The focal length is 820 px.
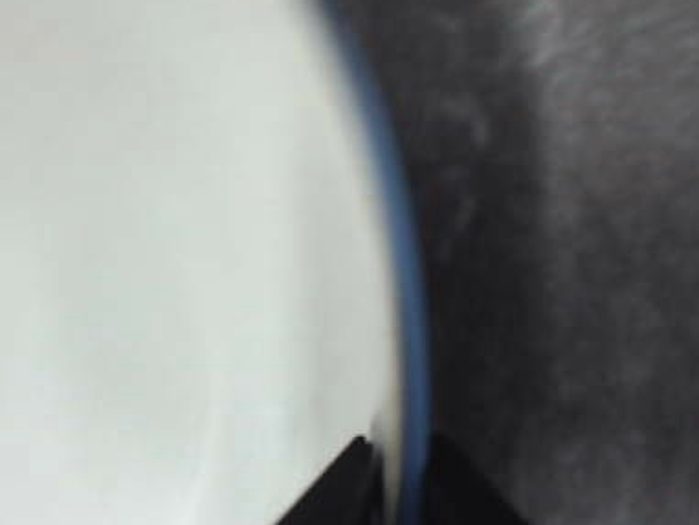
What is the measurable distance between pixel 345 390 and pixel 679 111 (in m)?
0.07

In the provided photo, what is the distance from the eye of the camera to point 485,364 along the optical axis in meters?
0.14

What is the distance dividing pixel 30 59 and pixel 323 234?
0.228 feet

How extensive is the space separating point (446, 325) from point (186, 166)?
0.186 ft

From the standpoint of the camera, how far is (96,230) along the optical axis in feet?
0.53

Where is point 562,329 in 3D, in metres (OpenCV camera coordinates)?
(0.035, 0.011, 0.134)

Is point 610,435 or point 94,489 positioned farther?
point 94,489

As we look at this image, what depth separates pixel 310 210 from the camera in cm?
14.6

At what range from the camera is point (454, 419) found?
0.460ft

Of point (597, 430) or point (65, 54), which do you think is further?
point (65, 54)

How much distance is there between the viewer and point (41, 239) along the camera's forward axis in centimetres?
16.6

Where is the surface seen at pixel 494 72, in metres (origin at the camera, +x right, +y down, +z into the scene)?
(0.025, -0.033, 0.141)

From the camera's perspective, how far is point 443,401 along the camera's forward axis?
0.14 meters

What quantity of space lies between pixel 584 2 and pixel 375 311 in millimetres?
62

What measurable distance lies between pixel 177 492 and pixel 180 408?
0.02 meters

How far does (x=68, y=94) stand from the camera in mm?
163

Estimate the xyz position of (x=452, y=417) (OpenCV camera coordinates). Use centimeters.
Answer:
(1.8, 2.7, 14.0)

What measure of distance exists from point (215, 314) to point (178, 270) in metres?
0.01

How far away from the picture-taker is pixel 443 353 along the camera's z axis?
0.465ft

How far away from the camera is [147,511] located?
158 mm

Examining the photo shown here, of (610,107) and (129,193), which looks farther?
(129,193)
